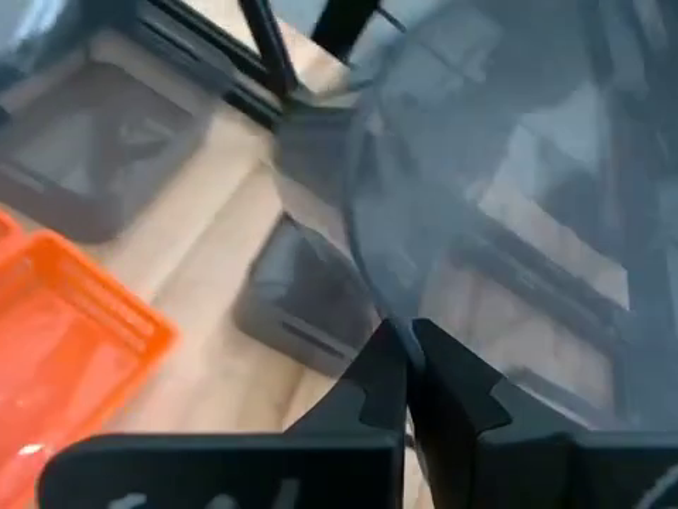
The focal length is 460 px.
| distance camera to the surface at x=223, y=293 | 0.408 m |
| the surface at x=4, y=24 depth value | 0.403 m |
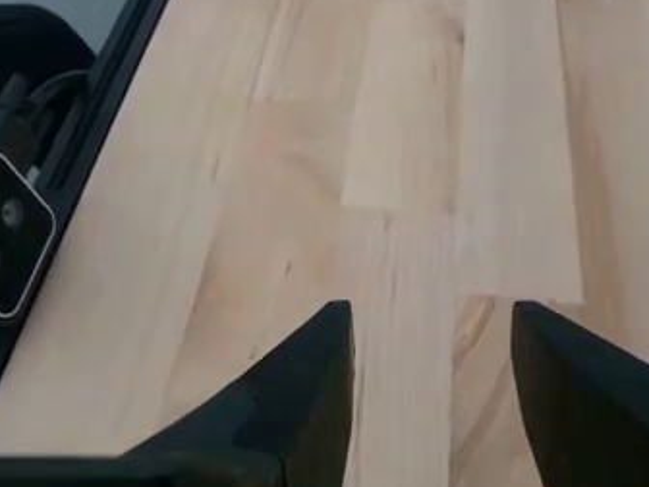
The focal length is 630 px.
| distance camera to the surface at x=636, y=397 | 0.069 m |
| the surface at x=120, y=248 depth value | 0.248 m |
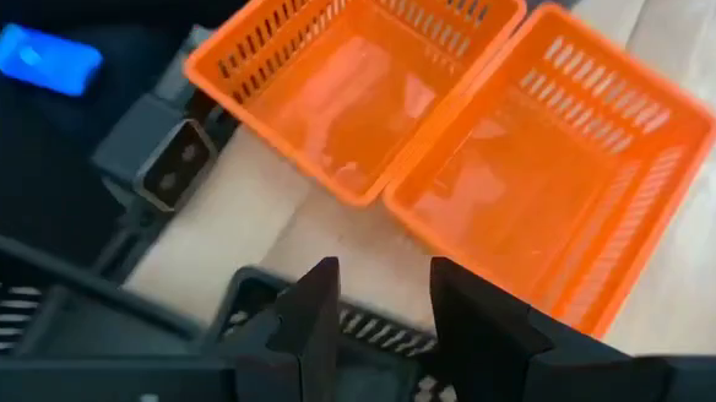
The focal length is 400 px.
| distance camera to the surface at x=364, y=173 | 0.243 m |
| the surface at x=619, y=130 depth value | 0.241 m |
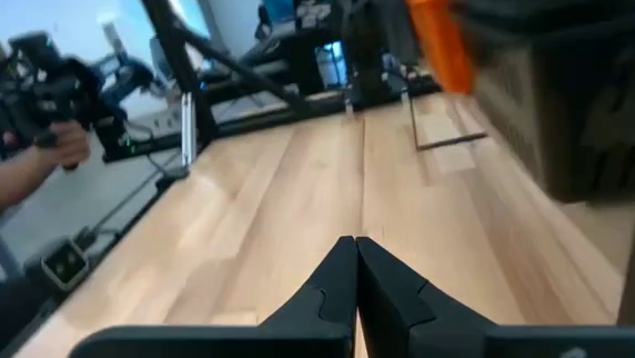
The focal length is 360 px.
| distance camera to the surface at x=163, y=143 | 0.843 m |
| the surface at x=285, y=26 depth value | 1.038 m |
